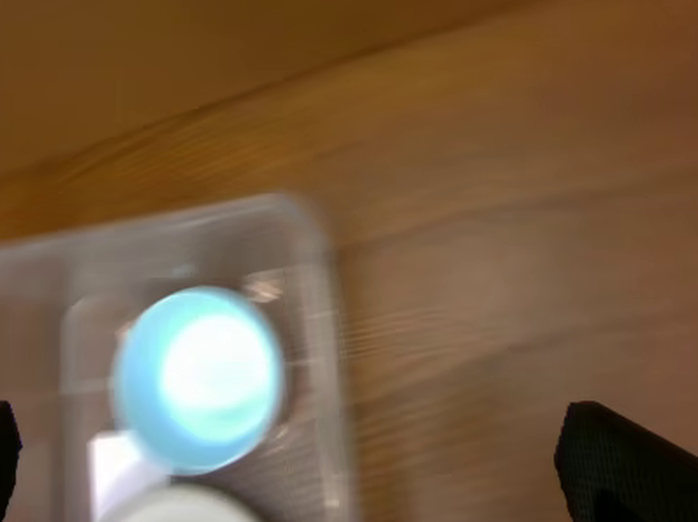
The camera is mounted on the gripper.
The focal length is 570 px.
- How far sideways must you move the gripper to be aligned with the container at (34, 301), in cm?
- Roughly 20.5 cm left.
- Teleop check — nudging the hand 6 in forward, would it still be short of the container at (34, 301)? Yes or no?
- Yes
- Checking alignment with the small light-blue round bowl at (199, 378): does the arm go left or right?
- From what I can see, left.
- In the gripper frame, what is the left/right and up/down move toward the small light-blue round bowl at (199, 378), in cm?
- Go 6.1 cm left and 21.3 cm down.
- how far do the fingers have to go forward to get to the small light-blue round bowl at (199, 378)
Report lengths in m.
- The small light-blue round bowl at (199, 378): 0.272 m.
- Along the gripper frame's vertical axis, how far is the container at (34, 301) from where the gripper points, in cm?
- Go 18.2 cm down.
